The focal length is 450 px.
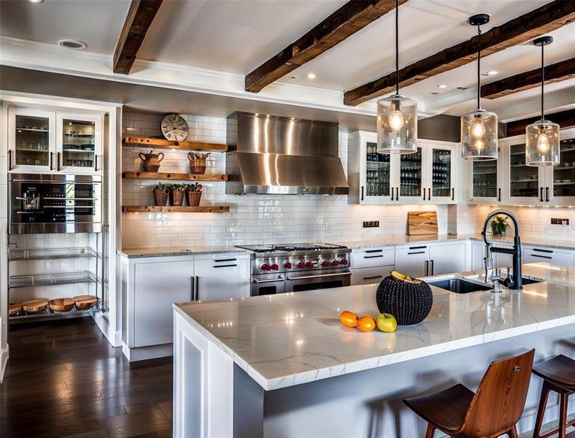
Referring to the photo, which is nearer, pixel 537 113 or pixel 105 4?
pixel 105 4

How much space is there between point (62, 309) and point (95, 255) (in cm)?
65

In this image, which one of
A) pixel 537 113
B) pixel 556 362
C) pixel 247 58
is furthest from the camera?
pixel 537 113

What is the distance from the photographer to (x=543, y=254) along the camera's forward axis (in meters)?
5.19

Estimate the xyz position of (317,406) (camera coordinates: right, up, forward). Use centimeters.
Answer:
(13, -84, 201)

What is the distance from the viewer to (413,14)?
2.96m

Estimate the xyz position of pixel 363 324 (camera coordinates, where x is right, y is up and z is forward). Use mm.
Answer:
(323, -451, 1933)

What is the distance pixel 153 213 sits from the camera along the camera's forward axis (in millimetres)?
4898

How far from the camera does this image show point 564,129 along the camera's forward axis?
524 centimetres

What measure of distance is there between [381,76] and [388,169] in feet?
5.88

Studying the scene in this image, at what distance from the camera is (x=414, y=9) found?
9.47 ft

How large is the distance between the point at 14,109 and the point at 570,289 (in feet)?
15.5

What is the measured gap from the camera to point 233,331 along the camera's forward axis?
76.0 inches

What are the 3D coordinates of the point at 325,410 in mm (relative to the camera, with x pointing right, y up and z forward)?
(173, -864, 2037)

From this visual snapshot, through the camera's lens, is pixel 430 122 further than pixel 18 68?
Yes

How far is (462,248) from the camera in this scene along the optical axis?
603 centimetres

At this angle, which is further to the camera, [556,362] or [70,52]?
[70,52]

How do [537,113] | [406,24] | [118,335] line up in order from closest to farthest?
[406,24]
[118,335]
[537,113]

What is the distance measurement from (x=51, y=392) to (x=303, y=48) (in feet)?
10.3

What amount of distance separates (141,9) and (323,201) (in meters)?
3.63

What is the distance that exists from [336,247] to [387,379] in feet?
9.30

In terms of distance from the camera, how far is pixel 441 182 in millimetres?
6340

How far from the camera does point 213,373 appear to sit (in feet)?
6.36
